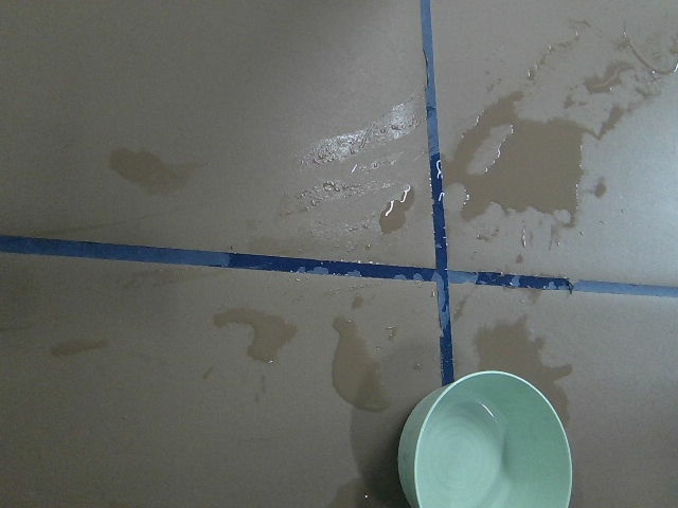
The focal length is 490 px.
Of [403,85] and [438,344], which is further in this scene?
[403,85]

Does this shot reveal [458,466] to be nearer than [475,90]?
Yes

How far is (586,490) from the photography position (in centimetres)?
38.0

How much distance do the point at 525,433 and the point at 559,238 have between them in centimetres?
17.1

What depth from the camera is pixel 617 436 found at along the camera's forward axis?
15.80 inches

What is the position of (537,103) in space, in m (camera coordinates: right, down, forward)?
(0.181, -0.141, 0.450)

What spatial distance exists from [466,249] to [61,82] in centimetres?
30.5

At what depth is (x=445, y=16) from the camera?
433mm

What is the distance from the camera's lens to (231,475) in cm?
29.6

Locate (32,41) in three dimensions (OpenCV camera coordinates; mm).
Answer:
(-193, -136, 308)

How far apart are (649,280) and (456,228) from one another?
208 millimetres

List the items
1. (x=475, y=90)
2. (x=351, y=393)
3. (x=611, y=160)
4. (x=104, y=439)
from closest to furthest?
(x=104, y=439) → (x=351, y=393) → (x=475, y=90) → (x=611, y=160)

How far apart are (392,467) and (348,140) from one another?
0.772 ft

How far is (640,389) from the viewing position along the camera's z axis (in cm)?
42.0

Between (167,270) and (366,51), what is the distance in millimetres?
233

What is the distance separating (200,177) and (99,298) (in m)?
0.099

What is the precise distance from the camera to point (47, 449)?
0.873 ft

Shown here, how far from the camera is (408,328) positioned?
1.171 feet

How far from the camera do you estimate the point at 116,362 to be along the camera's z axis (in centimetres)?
28.7

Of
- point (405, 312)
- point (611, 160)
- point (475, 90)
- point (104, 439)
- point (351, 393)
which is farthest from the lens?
point (611, 160)

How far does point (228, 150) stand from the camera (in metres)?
0.338

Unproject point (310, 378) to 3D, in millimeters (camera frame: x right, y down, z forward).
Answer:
(-19, 80, 325)

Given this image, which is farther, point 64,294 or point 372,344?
point 372,344
